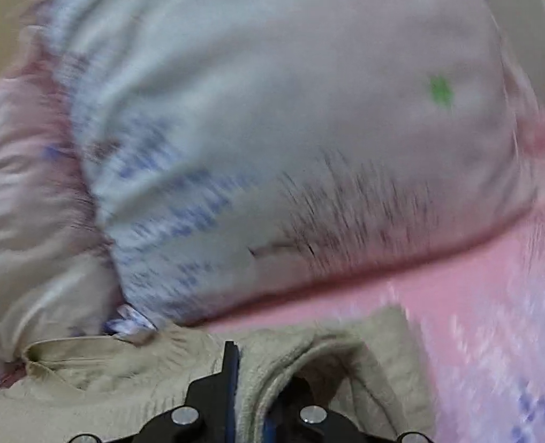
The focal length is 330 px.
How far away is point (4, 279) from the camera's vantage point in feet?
0.810

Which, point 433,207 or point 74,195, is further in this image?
point 74,195

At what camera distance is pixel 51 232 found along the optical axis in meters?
0.268

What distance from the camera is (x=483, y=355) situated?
0.527 feet

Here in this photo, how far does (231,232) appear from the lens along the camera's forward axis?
230 millimetres

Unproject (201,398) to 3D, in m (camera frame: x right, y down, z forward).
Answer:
(-0.020, 0.049, 0.080)

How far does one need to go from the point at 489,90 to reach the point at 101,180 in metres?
0.320

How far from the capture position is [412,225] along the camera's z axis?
0.712 ft

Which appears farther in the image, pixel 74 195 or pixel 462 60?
pixel 74 195

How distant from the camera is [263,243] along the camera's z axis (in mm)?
231

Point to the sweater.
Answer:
[390, 366]

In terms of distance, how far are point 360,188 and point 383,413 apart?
14.1cm

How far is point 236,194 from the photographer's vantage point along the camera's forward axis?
0.221 metres

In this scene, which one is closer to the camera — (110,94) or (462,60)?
(462,60)

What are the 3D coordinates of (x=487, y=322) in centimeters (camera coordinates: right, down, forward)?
(14.6, 6.1, 17.9)

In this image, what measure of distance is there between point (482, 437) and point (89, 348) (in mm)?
332

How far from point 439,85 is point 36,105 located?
355 mm

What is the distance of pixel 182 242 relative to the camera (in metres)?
0.241
